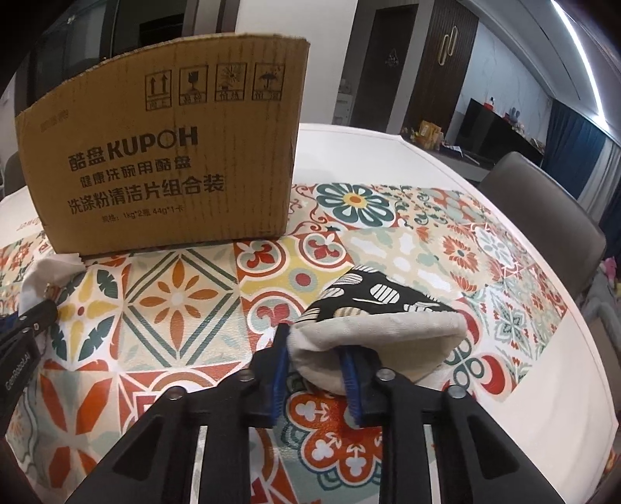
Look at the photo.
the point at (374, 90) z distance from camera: 94 in.
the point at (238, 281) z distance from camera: 6 in.
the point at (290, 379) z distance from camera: 5 in.
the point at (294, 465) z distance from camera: 4 in.
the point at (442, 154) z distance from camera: 79 in.
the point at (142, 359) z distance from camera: 4 in.
